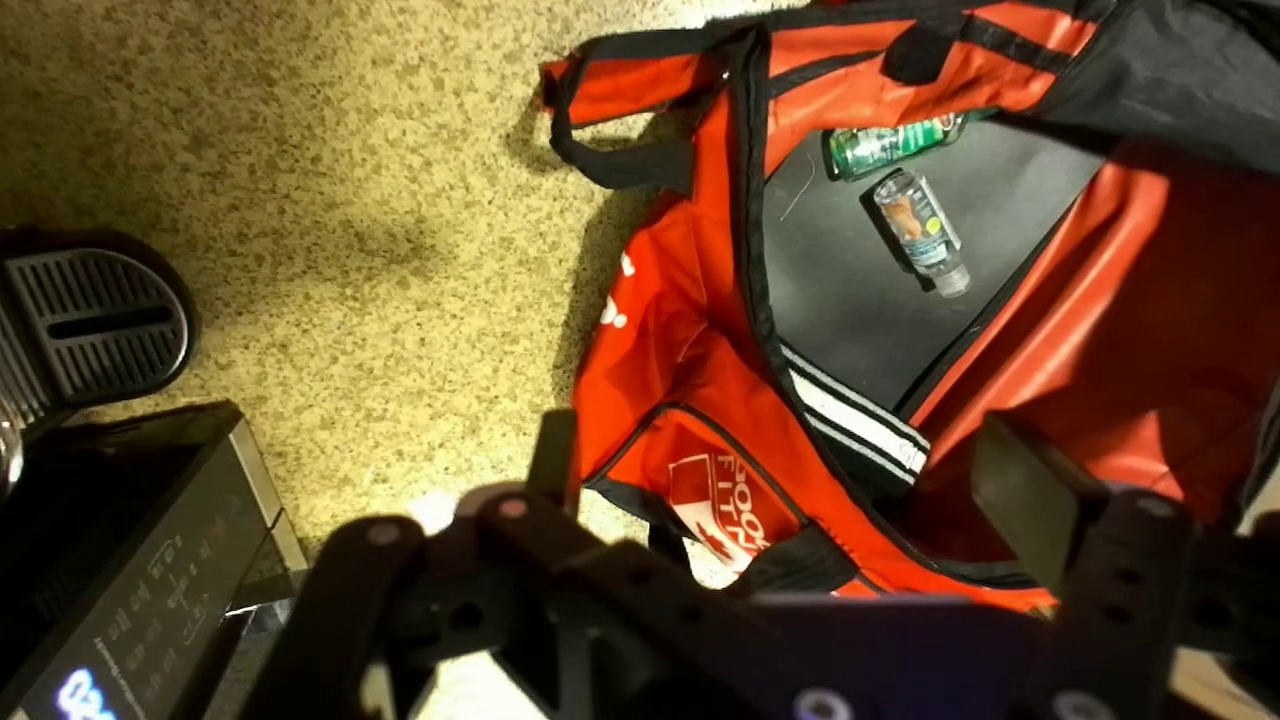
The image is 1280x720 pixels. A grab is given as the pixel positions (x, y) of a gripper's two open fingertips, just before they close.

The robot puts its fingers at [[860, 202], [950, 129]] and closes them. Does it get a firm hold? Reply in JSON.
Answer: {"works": false, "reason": "blocked"}

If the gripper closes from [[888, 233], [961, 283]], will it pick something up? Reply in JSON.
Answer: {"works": false, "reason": "finger_hits_object"}

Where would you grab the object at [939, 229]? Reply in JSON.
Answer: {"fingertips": [[881, 253], [946, 207]]}

